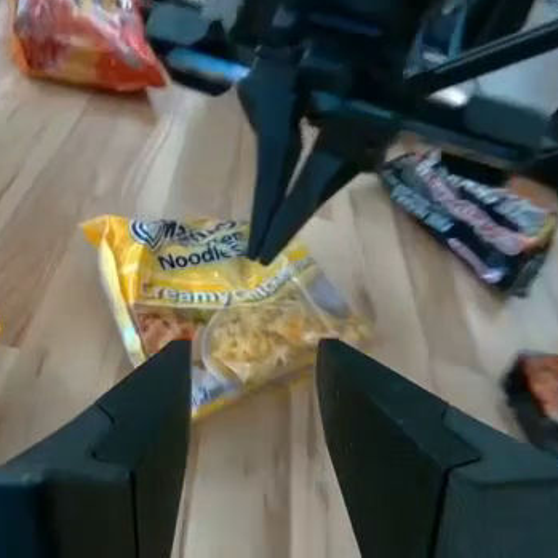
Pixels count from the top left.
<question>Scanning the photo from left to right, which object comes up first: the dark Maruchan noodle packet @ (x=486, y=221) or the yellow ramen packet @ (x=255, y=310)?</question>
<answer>the yellow ramen packet</answer>
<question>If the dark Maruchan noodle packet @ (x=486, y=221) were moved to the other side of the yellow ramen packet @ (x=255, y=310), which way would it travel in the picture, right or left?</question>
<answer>left</answer>
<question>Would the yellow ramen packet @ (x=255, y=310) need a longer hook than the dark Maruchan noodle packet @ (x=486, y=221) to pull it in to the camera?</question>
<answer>no</answer>
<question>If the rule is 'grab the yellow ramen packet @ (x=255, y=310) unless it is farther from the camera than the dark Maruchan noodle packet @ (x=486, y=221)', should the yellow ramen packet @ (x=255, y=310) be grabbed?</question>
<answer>yes</answer>
